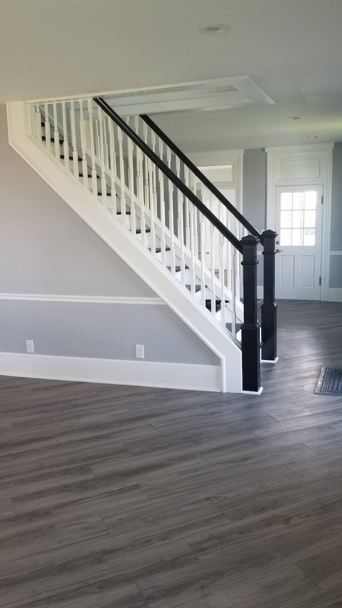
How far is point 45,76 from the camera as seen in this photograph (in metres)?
3.37

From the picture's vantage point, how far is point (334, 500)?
246 centimetres

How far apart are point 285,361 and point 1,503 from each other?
3031 millimetres

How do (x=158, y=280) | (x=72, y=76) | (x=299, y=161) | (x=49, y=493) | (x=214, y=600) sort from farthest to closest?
(x=299, y=161)
(x=158, y=280)
(x=72, y=76)
(x=49, y=493)
(x=214, y=600)

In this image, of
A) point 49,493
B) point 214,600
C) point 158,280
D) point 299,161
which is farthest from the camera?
point 299,161

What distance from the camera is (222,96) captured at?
13.7ft

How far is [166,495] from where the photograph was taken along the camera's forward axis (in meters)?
2.57

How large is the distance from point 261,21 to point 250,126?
332 centimetres

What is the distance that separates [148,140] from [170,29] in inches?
111

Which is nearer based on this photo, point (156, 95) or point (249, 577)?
point (249, 577)

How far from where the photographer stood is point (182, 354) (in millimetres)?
4148

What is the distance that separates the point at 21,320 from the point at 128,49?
8.44 ft

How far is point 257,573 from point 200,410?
174 centimetres

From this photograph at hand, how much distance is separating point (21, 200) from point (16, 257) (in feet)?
1.63

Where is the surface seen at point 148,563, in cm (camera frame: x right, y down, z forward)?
(-9, 107, 205)

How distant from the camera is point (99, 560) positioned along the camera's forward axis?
208 centimetres

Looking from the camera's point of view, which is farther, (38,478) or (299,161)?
(299,161)

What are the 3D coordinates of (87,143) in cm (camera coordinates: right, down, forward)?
(-80, -154, 480)

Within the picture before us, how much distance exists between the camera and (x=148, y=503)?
8.21ft

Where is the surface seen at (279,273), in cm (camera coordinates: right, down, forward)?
(174, -49, 802)

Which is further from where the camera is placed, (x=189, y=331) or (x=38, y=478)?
(x=189, y=331)

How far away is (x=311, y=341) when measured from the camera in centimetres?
550

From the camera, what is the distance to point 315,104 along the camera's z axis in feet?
15.3
